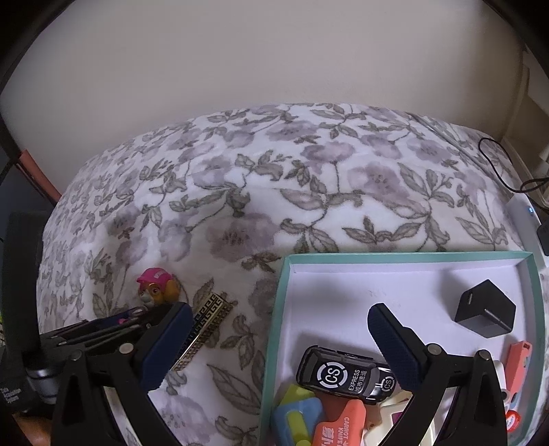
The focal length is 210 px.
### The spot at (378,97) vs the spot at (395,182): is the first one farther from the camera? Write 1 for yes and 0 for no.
1

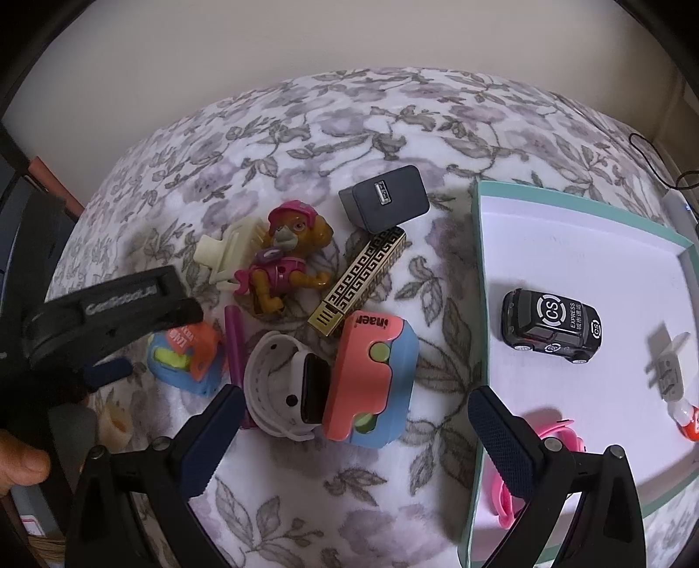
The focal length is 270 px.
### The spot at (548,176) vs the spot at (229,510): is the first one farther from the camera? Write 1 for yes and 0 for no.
1

